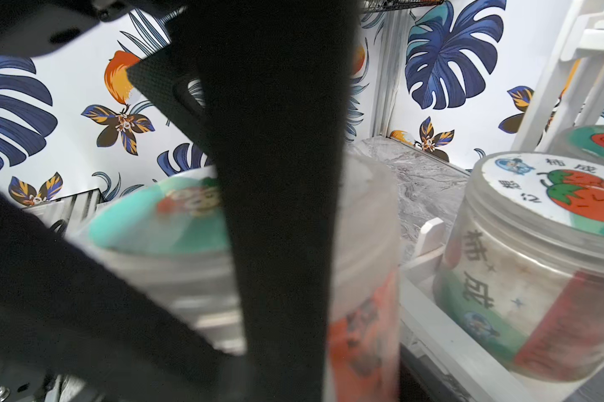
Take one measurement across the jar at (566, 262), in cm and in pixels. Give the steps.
Physical size: about 11.1 cm
Opposite edges: (529, 376), (598, 164)
Size in the image = sqrt((598 - 529)^2 + (376 - 164)^2) = 223 px
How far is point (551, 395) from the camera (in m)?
0.143
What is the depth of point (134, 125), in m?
0.568
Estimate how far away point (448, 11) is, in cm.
56.7
